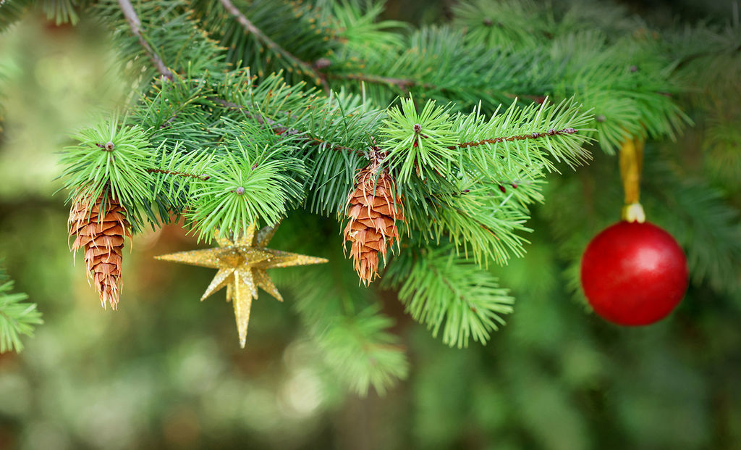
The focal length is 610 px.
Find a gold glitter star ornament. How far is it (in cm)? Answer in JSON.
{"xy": [242, 269], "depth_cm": 34.0}
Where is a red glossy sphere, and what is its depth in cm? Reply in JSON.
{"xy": [634, 273], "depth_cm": 39.7}
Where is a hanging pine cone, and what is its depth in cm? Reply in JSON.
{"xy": [372, 219], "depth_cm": 27.1}
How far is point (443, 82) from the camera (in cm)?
39.8
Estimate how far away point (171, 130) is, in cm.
31.3
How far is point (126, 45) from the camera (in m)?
0.378
